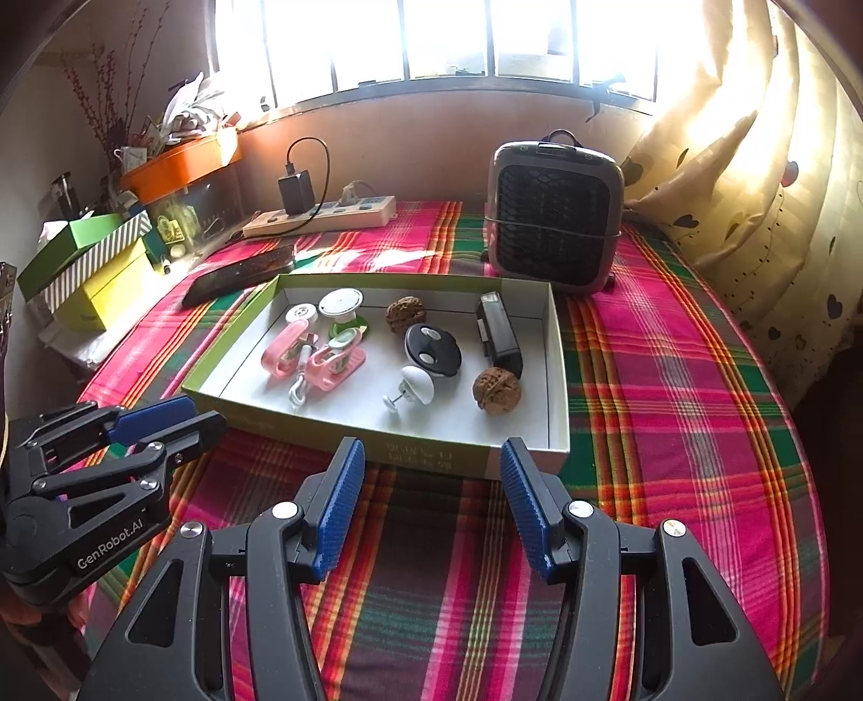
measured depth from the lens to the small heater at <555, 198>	227 millimetres
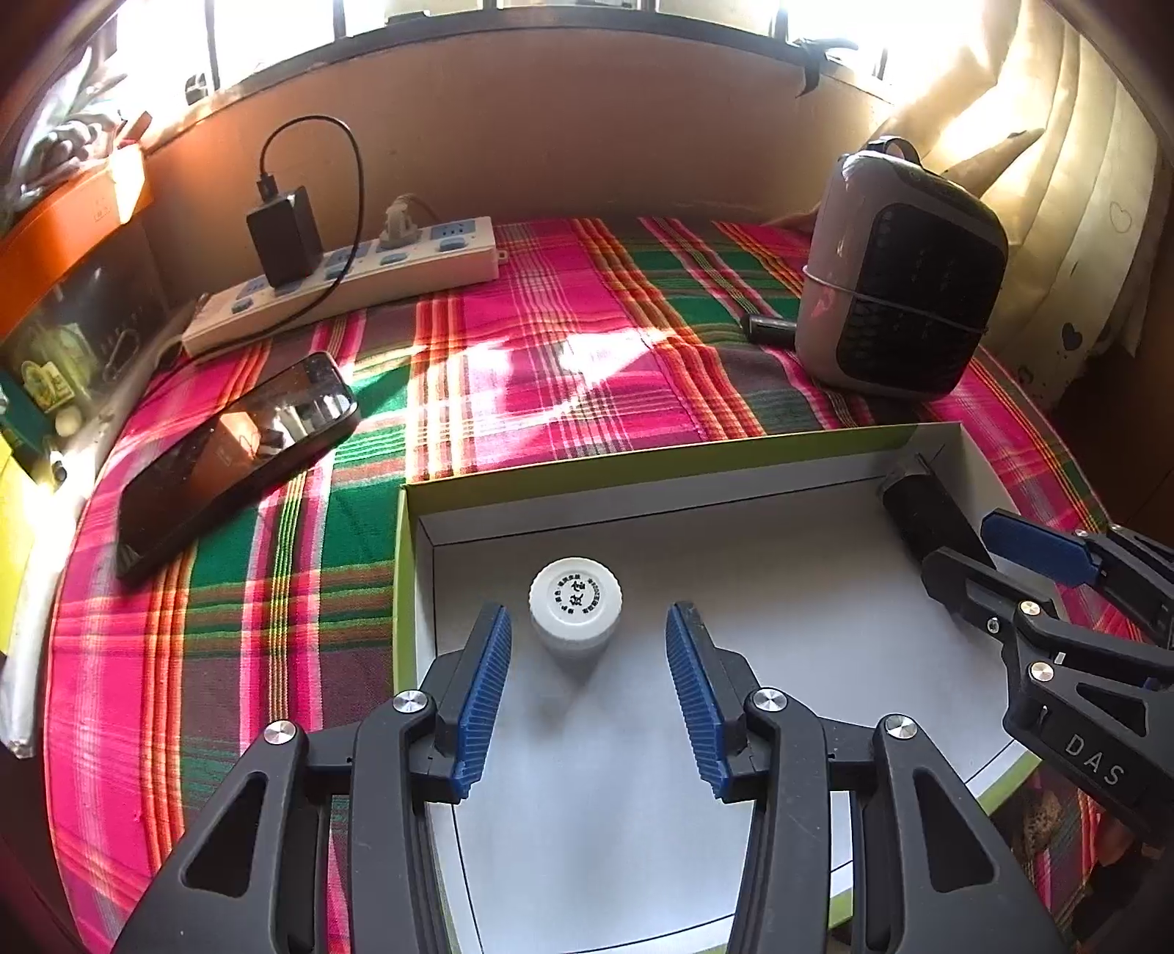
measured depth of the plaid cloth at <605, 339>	233 millimetres
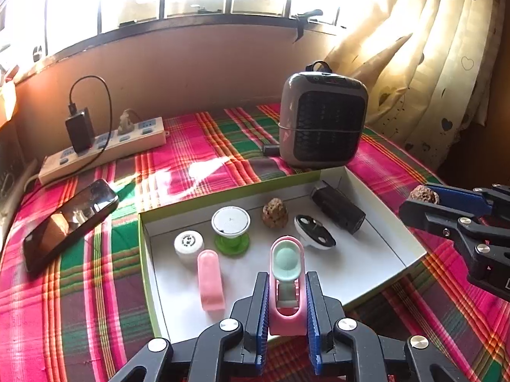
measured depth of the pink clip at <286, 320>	96 millimetres
